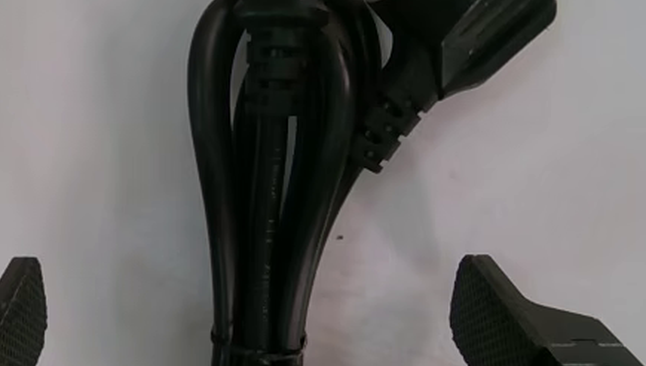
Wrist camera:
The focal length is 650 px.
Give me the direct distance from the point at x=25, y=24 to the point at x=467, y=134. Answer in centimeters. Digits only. 12.1
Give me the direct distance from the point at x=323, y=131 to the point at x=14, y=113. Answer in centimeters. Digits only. 9.5
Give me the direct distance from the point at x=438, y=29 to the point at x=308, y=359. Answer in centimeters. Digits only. 9.6
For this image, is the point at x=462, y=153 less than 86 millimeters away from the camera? no
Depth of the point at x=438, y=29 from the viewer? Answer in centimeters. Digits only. 13.5
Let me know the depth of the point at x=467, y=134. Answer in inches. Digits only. 6.7
